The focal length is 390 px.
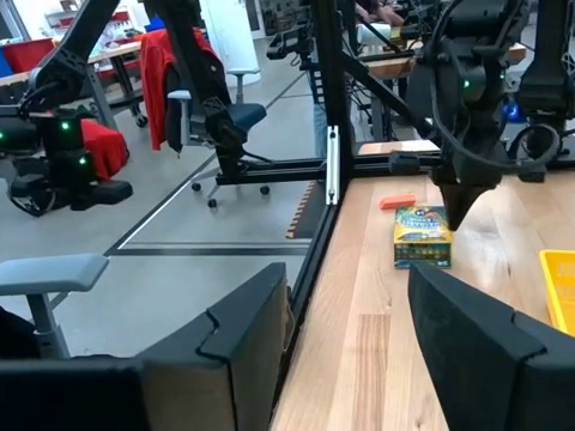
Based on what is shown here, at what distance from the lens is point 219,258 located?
2.198m

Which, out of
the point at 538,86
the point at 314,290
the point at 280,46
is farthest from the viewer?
the point at 280,46

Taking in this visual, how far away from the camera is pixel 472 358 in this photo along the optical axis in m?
0.070

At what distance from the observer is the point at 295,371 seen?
1.266ft

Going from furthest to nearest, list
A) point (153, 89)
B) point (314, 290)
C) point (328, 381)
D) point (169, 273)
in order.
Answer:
point (153, 89) > point (169, 273) > point (314, 290) > point (328, 381)

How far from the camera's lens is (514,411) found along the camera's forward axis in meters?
0.058

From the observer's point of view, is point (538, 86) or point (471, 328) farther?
point (538, 86)

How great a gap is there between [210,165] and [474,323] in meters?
3.520

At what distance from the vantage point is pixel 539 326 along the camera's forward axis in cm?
6.5

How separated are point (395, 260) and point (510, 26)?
289 millimetres

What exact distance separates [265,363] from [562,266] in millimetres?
410

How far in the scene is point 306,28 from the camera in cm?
192.2

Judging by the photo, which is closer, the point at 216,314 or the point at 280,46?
the point at 216,314

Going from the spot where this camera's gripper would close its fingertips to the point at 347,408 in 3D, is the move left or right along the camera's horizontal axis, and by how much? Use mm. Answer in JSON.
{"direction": "right", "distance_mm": 35}

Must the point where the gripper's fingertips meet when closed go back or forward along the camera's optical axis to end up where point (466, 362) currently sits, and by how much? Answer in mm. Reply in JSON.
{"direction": "back", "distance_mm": 36}

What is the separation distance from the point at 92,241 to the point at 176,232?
58.1cm

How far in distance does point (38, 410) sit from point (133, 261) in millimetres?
2471

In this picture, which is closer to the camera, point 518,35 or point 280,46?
point 518,35

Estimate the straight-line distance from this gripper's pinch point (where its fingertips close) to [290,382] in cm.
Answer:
30.4

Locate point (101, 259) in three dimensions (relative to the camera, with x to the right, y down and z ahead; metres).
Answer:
(-0.374, 0.088, 0.812)

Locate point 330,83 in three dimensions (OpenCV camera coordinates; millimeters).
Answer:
(75, -232, 676)

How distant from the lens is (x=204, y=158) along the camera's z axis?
12.083 ft

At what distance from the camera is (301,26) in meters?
1.923

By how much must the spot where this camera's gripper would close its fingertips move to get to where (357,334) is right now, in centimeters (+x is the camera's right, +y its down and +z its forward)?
(5.6, 10.9, 30.1)

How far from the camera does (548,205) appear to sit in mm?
545

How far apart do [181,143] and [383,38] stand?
4.704 feet

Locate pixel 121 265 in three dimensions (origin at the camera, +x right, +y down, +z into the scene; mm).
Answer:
(-955, 288, 2320)
